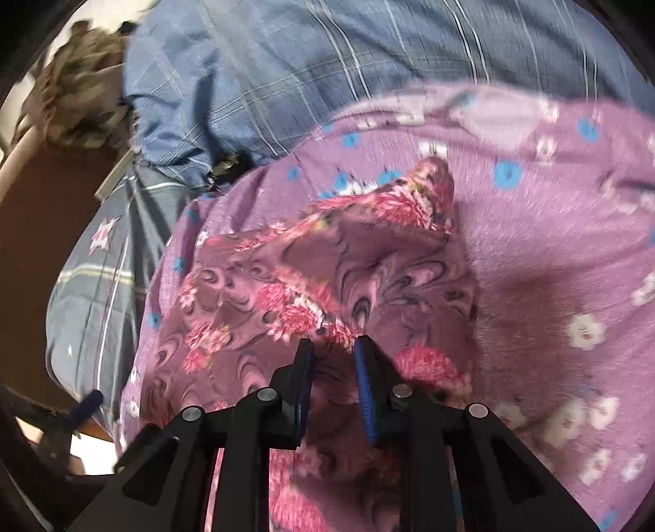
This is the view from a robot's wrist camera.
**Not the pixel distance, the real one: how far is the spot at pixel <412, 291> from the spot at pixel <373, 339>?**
0.027 meters

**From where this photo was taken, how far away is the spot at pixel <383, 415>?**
0.070 meters

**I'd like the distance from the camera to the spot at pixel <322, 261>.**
0.130 meters

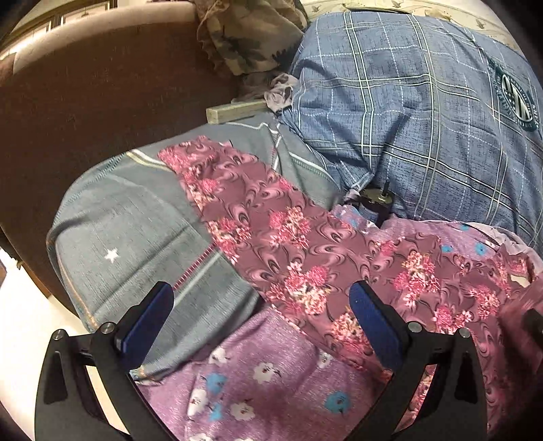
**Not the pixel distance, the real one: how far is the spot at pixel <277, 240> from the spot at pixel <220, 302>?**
0.098 meters

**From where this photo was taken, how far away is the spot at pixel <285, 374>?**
0.144 meters

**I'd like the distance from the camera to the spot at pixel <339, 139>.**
0.352 meters

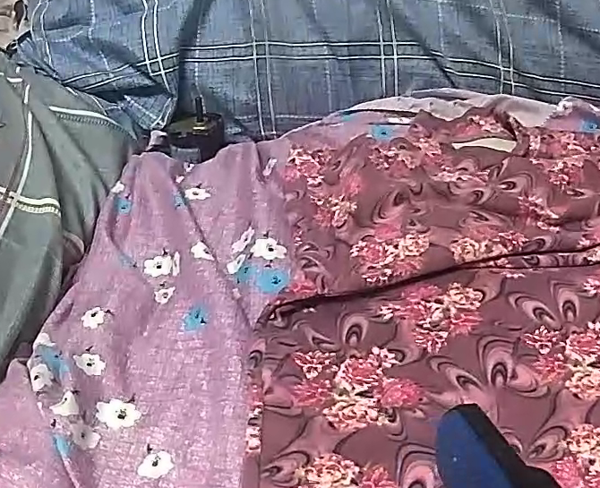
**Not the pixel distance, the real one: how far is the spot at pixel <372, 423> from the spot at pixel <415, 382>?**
0.039 meters

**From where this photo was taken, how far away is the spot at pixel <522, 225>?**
0.404 meters

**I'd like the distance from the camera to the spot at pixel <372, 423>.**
0.296 meters

